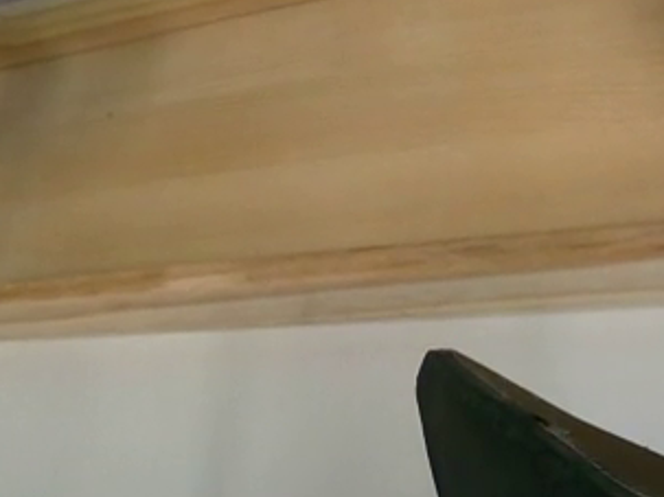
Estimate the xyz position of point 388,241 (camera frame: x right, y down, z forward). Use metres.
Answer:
(0.028, -0.003, 0.456)

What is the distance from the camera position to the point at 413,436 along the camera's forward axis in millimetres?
411

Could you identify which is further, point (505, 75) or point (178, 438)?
point (505, 75)

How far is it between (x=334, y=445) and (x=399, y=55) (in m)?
0.229

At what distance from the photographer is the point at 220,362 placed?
457mm

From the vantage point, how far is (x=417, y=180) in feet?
1.536

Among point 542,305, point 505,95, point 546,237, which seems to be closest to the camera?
point 546,237

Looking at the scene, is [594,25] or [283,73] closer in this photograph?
[594,25]

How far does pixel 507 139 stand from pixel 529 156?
16 mm

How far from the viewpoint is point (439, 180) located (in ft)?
1.523

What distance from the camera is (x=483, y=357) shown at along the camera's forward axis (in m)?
0.420

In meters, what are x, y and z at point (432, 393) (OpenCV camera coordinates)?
(0.017, 0.025, 0.151)

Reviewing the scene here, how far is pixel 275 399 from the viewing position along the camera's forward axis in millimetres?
438

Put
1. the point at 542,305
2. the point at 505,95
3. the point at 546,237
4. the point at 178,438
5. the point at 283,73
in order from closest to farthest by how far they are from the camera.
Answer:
the point at 546,237
the point at 542,305
the point at 178,438
the point at 505,95
the point at 283,73

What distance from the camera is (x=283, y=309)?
43.5 centimetres

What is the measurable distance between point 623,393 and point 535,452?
1.002 feet

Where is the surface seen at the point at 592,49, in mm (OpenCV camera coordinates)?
(133, -104, 475)

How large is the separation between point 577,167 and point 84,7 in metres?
0.332

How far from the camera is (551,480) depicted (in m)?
0.105

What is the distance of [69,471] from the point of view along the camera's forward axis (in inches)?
17.83

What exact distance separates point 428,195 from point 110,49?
26.6 cm

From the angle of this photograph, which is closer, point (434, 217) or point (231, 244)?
point (434, 217)
